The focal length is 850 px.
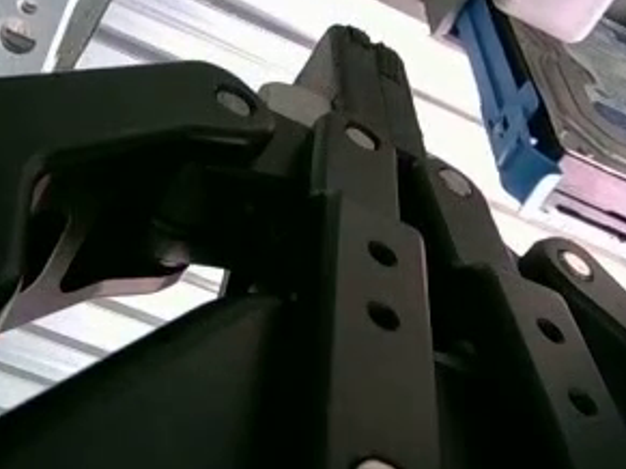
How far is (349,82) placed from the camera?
14.2 cm

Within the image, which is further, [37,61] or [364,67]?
[37,61]

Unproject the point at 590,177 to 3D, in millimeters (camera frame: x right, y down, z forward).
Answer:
(78, -16, 242)

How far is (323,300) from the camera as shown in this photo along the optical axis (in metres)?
0.085

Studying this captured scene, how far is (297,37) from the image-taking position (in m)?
0.384

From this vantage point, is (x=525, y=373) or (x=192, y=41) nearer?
(x=525, y=373)

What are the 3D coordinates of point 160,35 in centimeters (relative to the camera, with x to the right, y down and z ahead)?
(-7.1, -9.2, 38.5)

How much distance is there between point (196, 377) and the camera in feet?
0.259

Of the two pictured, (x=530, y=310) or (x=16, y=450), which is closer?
(x=16, y=450)

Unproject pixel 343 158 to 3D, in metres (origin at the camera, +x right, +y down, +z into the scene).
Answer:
(0.004, -0.010, 0.114)

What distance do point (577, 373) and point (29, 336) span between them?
0.460m

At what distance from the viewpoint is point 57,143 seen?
91mm

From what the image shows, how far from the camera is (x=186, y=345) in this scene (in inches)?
3.22

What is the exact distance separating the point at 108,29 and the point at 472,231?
304 millimetres

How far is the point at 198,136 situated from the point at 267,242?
0.056ft

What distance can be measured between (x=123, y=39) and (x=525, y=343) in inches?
12.98

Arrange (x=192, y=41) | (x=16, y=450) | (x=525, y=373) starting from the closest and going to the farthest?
(x=16, y=450) → (x=525, y=373) → (x=192, y=41)

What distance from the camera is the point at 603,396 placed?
0.302ft

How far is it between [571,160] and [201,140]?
0.515 feet

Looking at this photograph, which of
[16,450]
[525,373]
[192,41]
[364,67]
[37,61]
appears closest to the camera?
[16,450]

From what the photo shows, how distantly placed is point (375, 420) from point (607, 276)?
0.209ft

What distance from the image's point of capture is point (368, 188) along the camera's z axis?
0.361 feet

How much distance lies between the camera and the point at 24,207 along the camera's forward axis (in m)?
0.082
